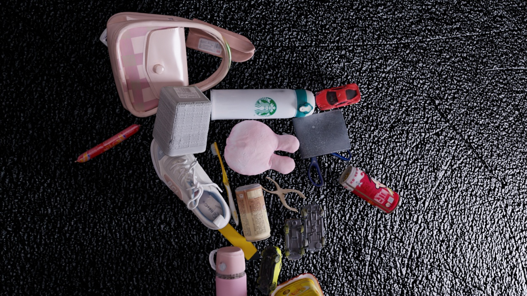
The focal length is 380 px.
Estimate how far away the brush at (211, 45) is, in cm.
81.1
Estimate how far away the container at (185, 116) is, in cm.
75.2
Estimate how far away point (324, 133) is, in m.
0.847
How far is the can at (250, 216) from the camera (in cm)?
81.7
